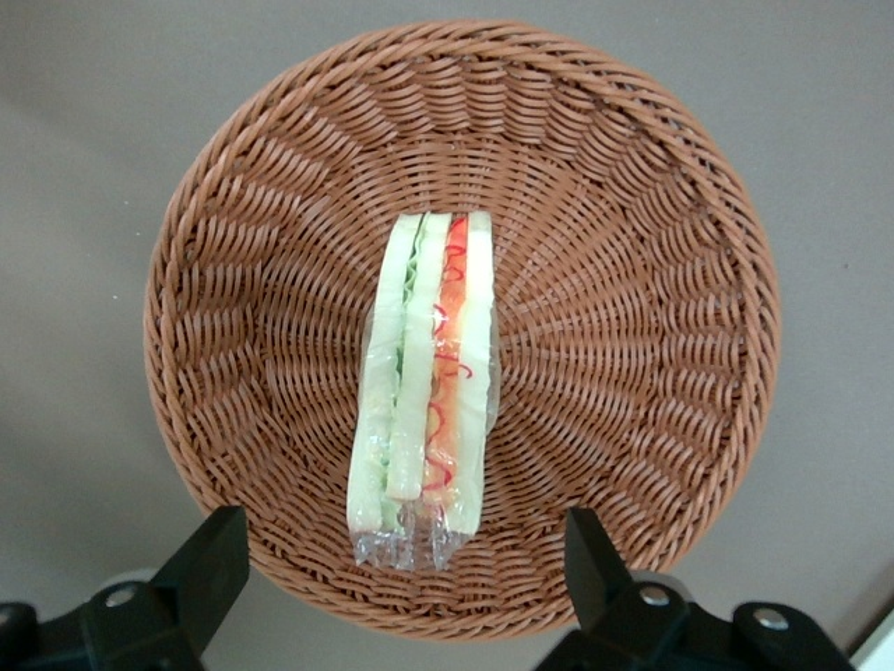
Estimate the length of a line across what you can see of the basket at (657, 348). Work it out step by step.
Actual span ≈ 29.1 cm
Edges: (184, 479), (736, 178)
Span in the image = √((736 − 184)² + (479 − 178)²) = 629 px
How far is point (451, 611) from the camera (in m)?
0.284
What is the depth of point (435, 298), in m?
0.231
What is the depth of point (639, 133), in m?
0.235
